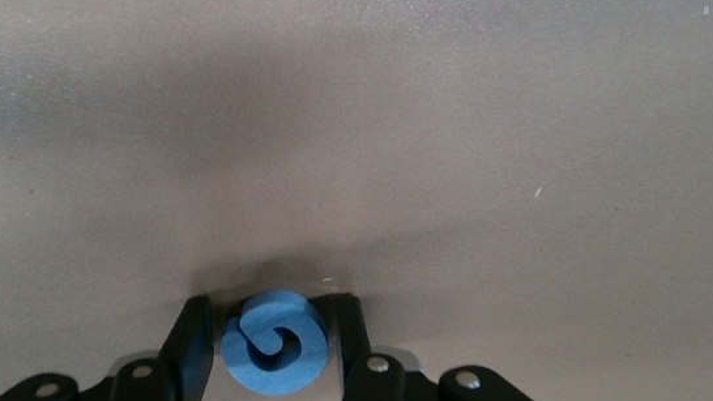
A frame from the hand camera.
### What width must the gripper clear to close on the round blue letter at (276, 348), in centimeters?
I'd say 3 centimeters.

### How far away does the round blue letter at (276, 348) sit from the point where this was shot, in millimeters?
Maybe 151 millimeters.

